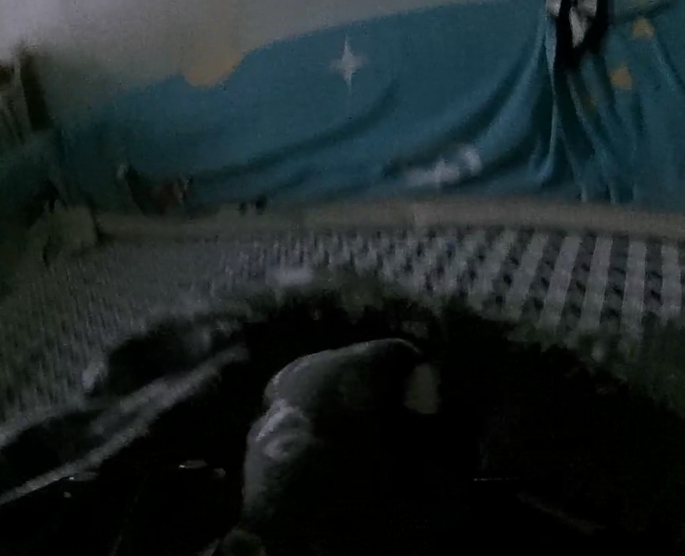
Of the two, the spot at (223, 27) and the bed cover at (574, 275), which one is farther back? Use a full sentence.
Of the spot at (223, 27) and the bed cover at (574, 275), the one with the larger depth is the spot at (223, 27).

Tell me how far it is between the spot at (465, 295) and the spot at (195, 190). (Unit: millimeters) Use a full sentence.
The segment joining the spot at (465, 295) and the spot at (195, 190) has a length of 372 millimeters.

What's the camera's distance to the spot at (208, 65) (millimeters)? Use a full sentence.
The camera is separated from the spot at (208, 65) by 536 millimeters.

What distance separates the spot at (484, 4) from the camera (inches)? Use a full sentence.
Looking through the camera, the spot at (484, 4) is about 14.3 inches away.

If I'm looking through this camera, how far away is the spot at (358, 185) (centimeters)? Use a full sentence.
The spot at (358, 185) sits 45.7 centimeters from the camera.

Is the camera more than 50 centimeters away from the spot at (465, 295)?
no

